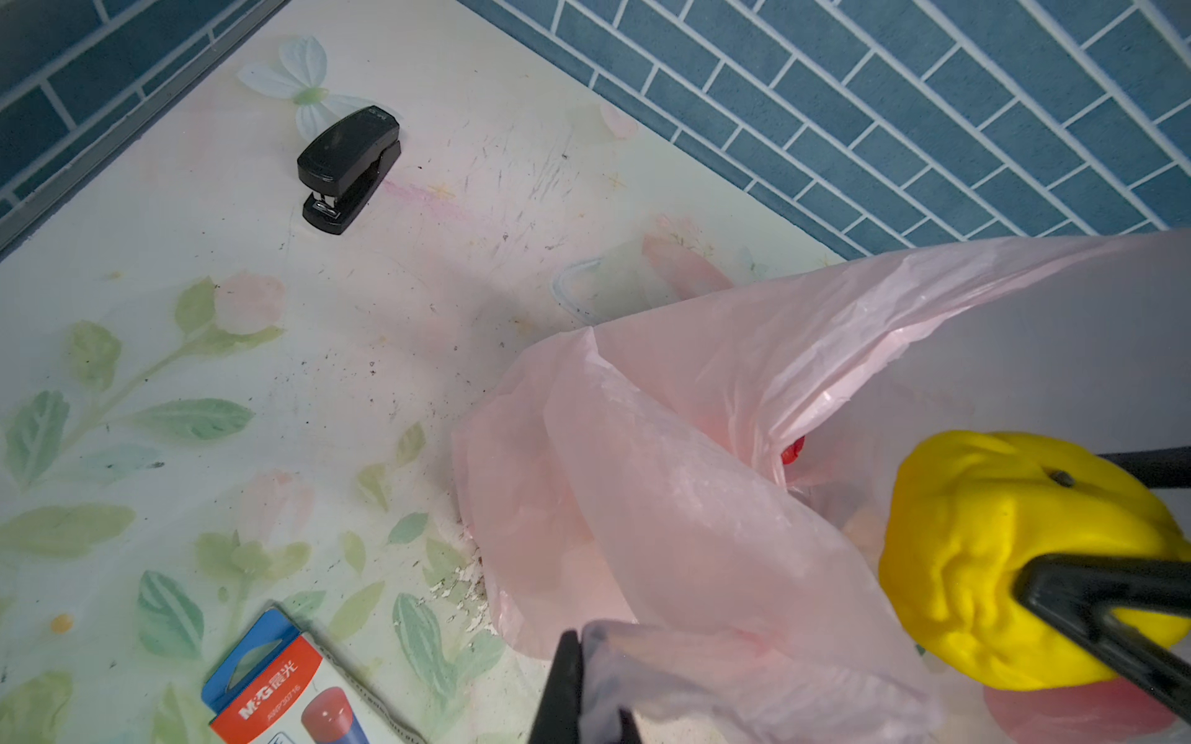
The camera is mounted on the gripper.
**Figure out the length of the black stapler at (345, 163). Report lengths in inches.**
4.1

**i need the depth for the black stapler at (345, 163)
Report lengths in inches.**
11.8

